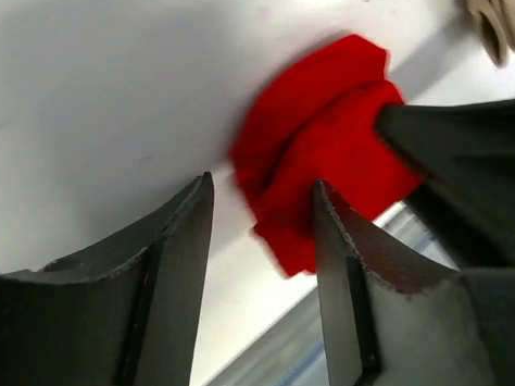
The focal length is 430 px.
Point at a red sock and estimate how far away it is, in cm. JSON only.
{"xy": [308, 129], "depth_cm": 15.8}
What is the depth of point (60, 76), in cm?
10.2
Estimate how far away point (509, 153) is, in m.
0.15
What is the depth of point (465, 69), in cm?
26.1
